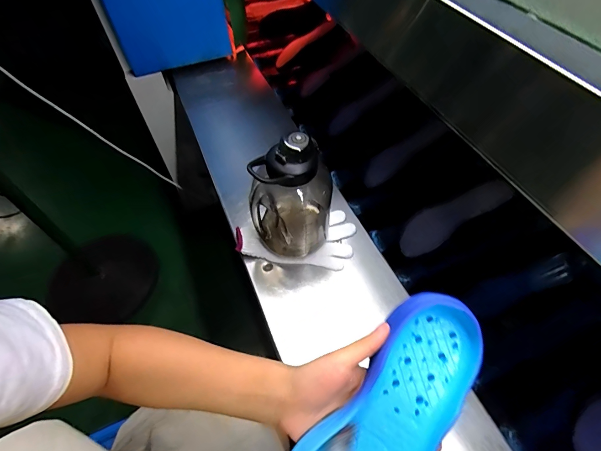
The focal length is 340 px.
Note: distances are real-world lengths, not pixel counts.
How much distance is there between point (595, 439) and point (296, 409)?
0.50 meters

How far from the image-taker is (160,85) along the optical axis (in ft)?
3.30

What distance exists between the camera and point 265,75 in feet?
3.93

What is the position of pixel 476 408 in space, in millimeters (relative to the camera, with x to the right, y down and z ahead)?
(246, 256, 483)

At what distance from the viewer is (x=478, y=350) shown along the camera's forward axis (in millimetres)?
289

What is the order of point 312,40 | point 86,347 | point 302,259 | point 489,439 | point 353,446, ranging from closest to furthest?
point 353,446 < point 86,347 < point 489,439 < point 302,259 < point 312,40

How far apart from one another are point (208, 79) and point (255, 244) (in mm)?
626

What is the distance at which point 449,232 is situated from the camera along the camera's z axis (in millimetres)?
663

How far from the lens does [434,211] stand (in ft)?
2.26

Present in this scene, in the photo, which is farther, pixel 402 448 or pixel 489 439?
pixel 489 439

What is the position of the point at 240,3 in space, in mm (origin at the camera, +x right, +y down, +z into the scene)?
(-185, -688, 1070)

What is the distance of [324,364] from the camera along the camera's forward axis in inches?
11.21

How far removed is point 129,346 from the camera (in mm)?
321

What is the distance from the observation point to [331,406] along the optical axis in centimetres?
29.4

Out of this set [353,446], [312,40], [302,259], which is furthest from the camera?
[312,40]

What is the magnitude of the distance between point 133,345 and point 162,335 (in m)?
0.03

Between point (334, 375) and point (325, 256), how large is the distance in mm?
353

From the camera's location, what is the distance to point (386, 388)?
291 mm

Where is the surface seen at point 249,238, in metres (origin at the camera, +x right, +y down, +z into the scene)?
(-0.095, 0.023, 0.635)

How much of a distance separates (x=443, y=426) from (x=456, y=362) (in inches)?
2.04

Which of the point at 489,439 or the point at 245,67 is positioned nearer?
the point at 489,439

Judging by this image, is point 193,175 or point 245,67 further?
point 193,175

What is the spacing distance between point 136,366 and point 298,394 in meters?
0.15
